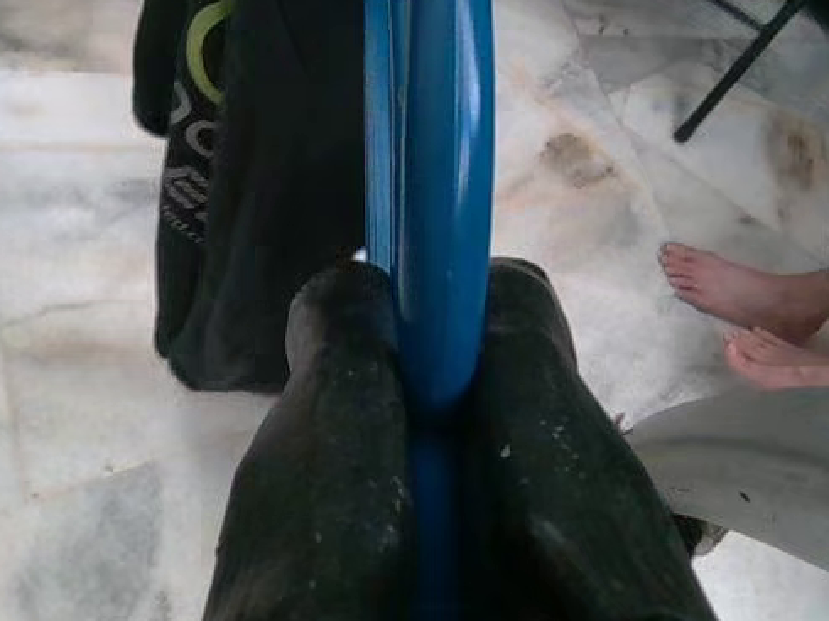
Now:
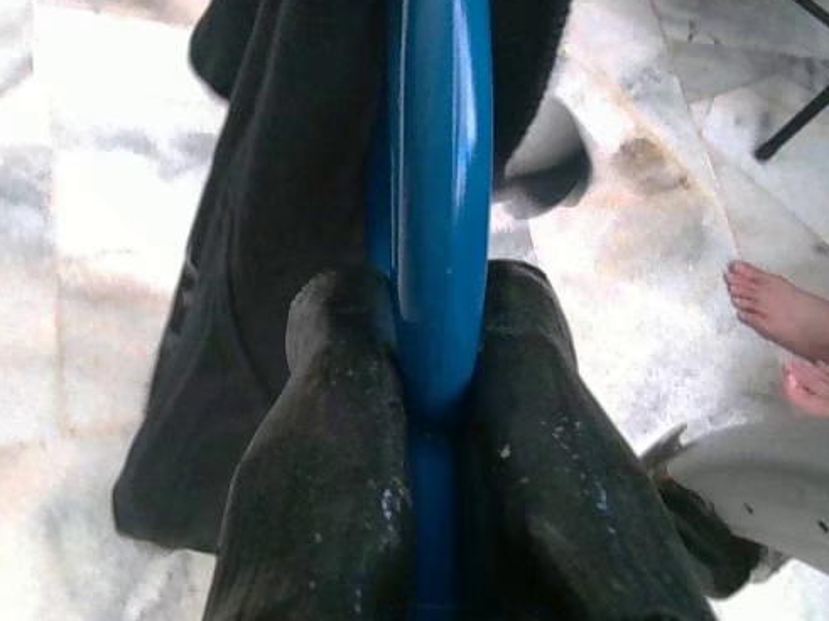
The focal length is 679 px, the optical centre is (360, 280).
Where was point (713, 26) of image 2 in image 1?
[621, 17]
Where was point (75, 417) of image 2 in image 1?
[36, 481]
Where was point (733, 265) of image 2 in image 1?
[666, 247]
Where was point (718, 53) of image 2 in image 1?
[628, 43]
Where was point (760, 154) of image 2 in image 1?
[679, 136]
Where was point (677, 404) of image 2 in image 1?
[629, 386]
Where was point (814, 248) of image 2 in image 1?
[739, 221]
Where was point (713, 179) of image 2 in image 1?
[638, 165]
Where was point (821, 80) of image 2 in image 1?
[727, 59]
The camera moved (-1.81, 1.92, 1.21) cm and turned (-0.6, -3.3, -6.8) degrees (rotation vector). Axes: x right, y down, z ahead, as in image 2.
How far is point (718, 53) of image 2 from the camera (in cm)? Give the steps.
In image 1: (628, 43)
Lens distortion: small
Corrected for the turn = (628, 43) rotated by (0.6, 3.3, 6.8) degrees = (703, 65)
Shift in x = 703 - 718 = -15 px
Pixels from centre = 703 - 360 = 343 px
Depth = (focal length * move right - pixels from centre * move ahead) / shift = (679 * (-1.81) - 343 * 1.21) / (-15) = (-1228.99 - 415.03) / (-15) = -1644.02 / (-15) = 109.6 cm
